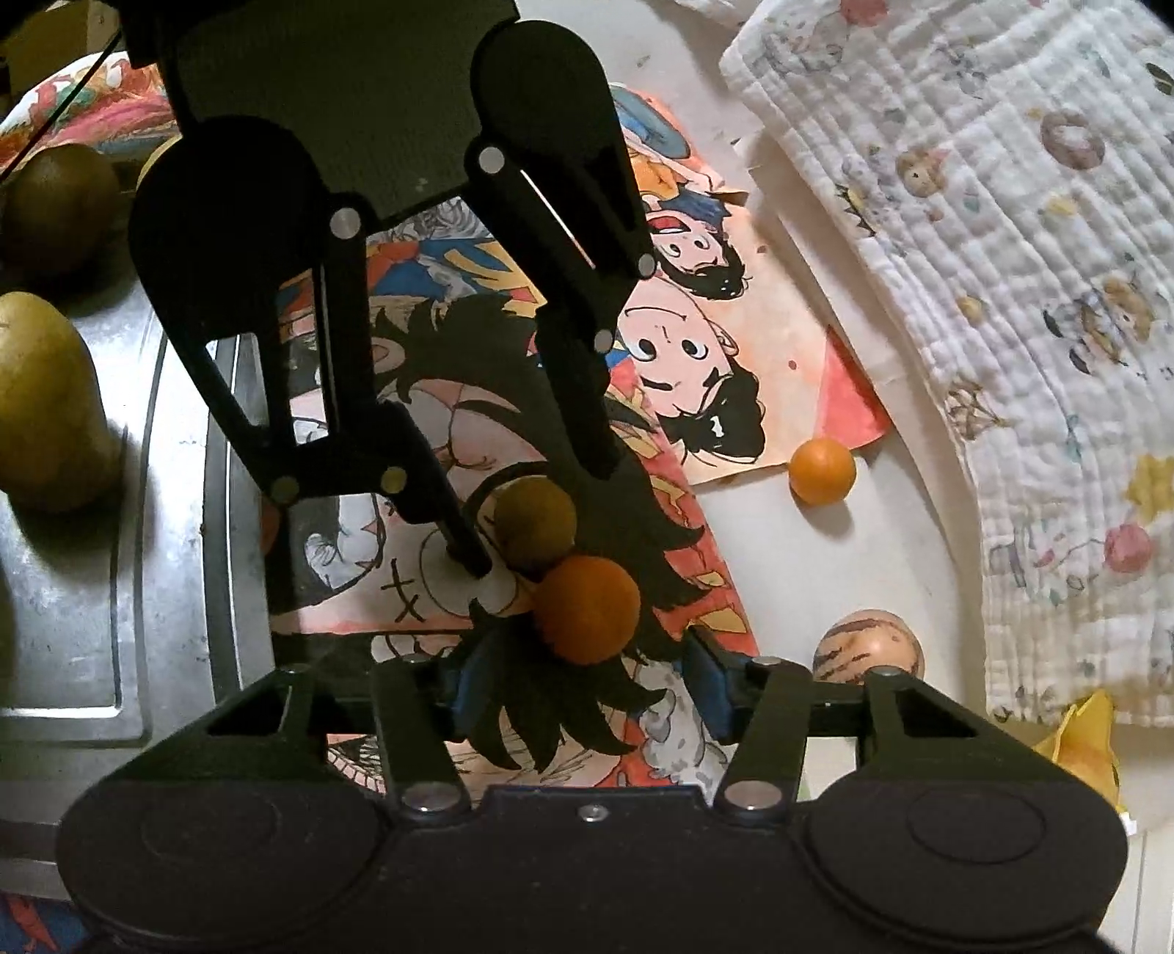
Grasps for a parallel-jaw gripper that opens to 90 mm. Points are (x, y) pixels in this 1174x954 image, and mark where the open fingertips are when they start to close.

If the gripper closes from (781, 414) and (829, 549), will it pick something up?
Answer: Yes

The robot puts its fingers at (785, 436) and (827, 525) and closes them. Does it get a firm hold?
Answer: Yes

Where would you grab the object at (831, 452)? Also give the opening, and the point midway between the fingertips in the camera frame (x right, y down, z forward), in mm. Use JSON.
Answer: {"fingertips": [[790, 427], [826, 534]], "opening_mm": 60, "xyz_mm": [108, -13, 261]}

